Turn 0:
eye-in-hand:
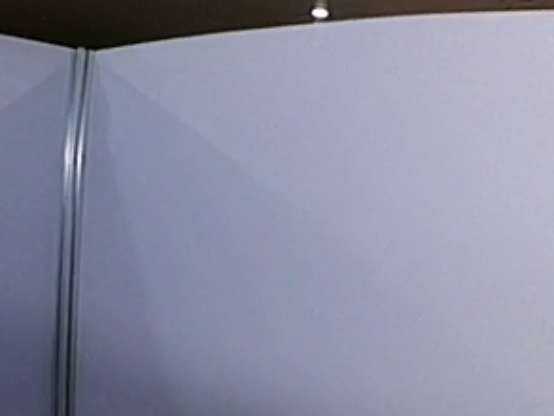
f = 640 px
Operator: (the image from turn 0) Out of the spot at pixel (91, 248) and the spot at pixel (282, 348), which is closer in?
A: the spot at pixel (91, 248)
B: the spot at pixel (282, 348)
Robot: B
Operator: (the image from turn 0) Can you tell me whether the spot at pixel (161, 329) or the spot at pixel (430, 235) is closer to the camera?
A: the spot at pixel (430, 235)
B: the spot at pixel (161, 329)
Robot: A
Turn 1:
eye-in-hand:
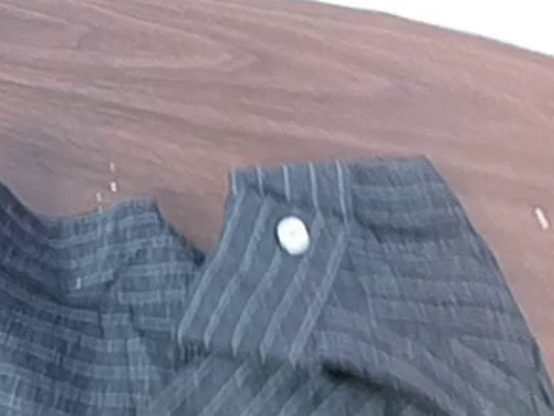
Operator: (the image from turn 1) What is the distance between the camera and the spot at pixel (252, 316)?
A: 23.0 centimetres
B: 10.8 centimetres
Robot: A
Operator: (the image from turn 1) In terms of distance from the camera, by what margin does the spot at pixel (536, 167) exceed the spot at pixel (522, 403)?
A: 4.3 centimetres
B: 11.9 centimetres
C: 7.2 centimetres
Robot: C
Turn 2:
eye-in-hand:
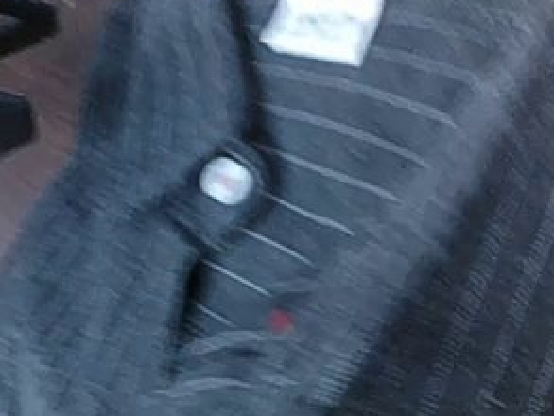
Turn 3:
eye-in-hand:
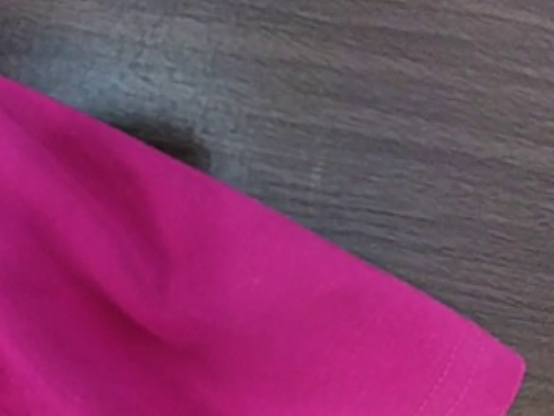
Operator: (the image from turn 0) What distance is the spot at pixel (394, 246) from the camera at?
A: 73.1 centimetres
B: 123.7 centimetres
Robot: A
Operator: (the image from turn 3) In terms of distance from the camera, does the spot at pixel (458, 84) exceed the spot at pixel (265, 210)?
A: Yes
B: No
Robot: A
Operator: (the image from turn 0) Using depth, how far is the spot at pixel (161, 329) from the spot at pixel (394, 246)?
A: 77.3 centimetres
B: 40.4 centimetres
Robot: B
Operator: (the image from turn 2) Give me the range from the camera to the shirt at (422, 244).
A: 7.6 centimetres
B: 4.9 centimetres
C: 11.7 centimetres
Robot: C
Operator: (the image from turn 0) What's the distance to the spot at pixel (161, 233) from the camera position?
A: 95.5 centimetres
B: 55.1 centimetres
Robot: A
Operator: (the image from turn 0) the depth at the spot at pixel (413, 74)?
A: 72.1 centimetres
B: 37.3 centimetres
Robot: A
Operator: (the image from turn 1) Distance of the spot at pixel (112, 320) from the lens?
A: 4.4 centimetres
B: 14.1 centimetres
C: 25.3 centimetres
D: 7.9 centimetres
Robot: C
